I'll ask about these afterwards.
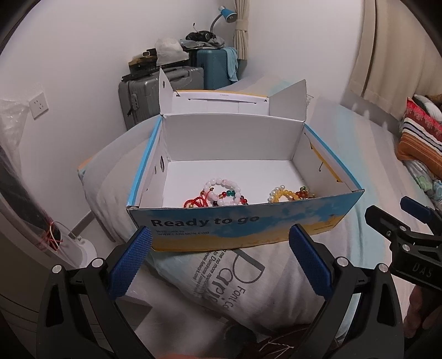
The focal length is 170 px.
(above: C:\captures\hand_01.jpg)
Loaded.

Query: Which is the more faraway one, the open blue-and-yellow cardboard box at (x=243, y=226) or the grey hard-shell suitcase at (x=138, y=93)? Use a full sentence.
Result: Between the open blue-and-yellow cardboard box at (x=243, y=226) and the grey hard-shell suitcase at (x=138, y=93), the greater distance from the camera belongs to the grey hard-shell suitcase.
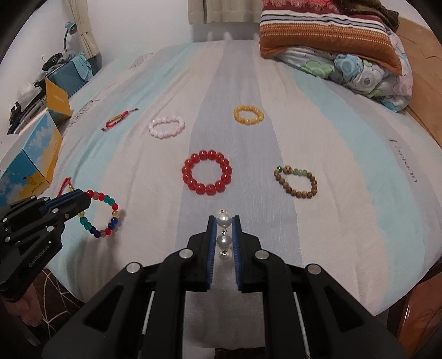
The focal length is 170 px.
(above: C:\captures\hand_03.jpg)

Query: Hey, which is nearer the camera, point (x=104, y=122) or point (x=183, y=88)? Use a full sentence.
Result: In this photo, of point (x=104, y=122) and point (x=183, y=88), the one closer to the camera is point (x=104, y=122).
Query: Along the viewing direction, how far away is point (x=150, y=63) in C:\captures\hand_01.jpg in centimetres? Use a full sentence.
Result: Point (x=150, y=63) in C:\captures\hand_01.jpg lies at roughly 65.1 cm from the camera.
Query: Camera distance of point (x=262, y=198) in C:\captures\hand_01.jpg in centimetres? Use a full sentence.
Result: Seen from the camera, point (x=262, y=198) in C:\captures\hand_01.jpg lies at a depth of 33.6 cm.
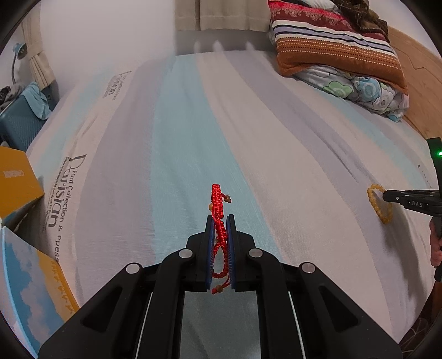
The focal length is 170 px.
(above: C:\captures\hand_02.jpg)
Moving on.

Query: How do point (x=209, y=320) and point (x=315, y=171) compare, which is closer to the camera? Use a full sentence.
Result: Checking point (x=209, y=320) against point (x=315, y=171), the one with less depth is point (x=209, y=320).
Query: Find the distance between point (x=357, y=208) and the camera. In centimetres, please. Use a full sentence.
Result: Point (x=357, y=208) appears at a camera distance of 21.1 cm.
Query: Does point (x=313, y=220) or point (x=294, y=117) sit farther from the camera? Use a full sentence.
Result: Of point (x=313, y=220) and point (x=294, y=117), the one sitting further away is point (x=294, y=117).
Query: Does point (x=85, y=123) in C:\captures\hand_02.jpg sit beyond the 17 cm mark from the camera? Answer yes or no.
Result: yes
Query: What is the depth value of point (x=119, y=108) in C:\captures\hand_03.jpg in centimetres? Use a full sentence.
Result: Relative to the camera, point (x=119, y=108) in C:\captures\hand_03.jpg sits at a depth of 39.6 cm.
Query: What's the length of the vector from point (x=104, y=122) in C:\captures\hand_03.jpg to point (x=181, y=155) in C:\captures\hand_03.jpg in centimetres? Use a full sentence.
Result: A string stretched from point (x=104, y=122) in C:\captures\hand_03.jpg to point (x=181, y=155) in C:\captures\hand_03.jpg would measure 29.9 cm.
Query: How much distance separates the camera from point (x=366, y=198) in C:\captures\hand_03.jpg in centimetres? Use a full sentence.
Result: The camera depth at point (x=366, y=198) in C:\captures\hand_03.jpg is 20.2 cm.
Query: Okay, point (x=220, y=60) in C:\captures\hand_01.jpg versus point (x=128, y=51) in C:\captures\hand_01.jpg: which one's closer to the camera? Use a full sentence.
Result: Of point (x=220, y=60) in C:\captures\hand_01.jpg and point (x=128, y=51) in C:\captures\hand_01.jpg, the camera is closer to point (x=128, y=51) in C:\captures\hand_01.jpg.
